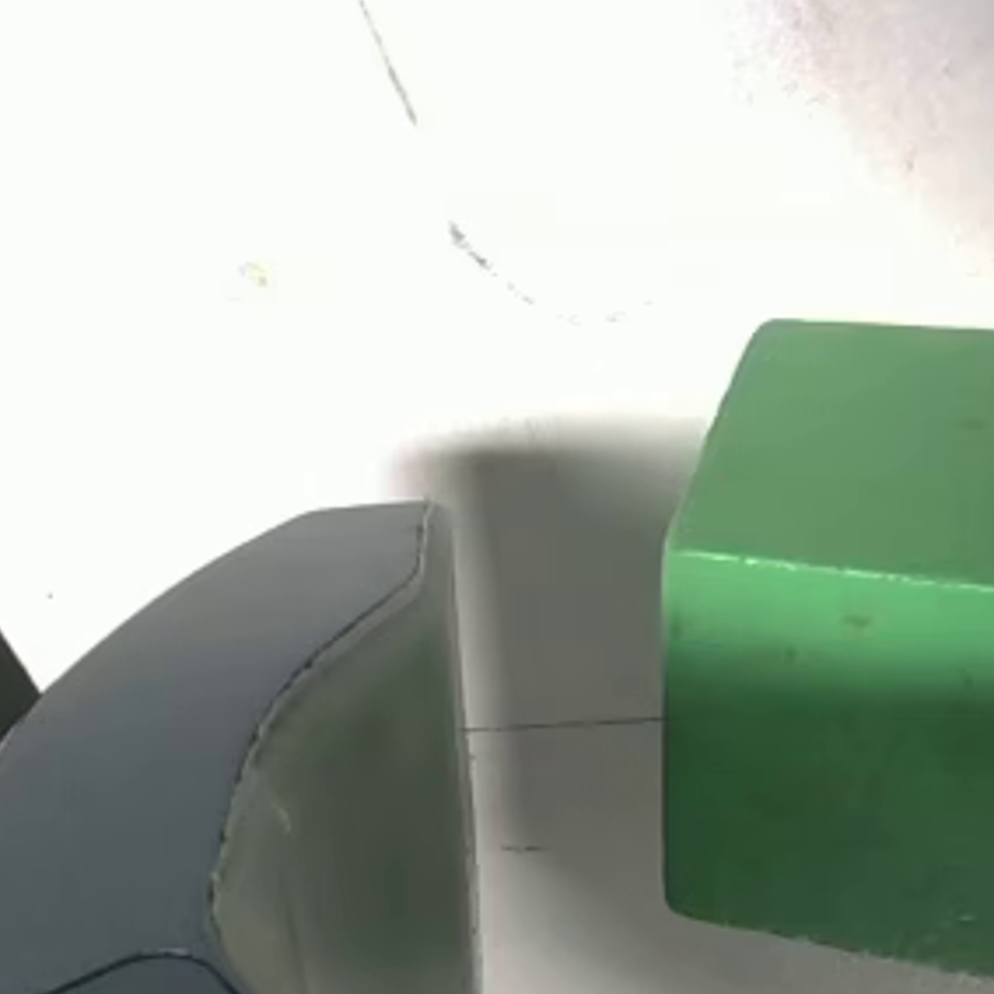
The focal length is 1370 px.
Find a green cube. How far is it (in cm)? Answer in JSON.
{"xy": [960, 554], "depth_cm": 9.5}
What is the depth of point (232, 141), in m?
0.138
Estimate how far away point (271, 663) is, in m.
0.094
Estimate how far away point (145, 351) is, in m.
0.158
